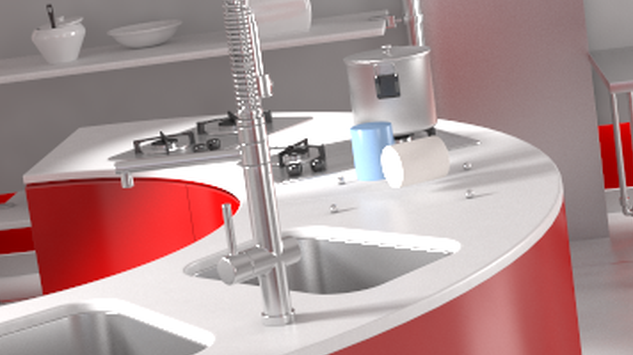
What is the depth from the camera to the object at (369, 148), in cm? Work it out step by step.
Edge pixels: (371, 122), (371, 181)
True size across the line of sight: about 11.5 cm
Size in pixels = 181 - 122 = 59 px
Focal length: about 1580 px
Depth = focal length * true size / size in pixels = 1580 * 11.5 / 59 = 308.0 cm
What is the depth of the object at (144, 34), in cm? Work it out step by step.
Edge pixels: (110, 36), (180, 25)
True size across the line of sight: about 25.6 cm
Size in pixels = sqrt((180 - 110)^2 + (36 - 25)^2) = 71 px
Depth = focal length * true size / size in pixels = 1580 * 25.6 / 71 = 569.7 cm
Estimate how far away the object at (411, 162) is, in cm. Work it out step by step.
Edge pixels: (381, 169), (449, 155)
True size across the line of sight: about 12.8 cm
Size in pixels = sqrt((449 - 381)^2 + (169 - 155)^2) = 69 px
Depth = focal length * true size / size in pixels = 1580 * 12.8 / 69 = 293.1 cm
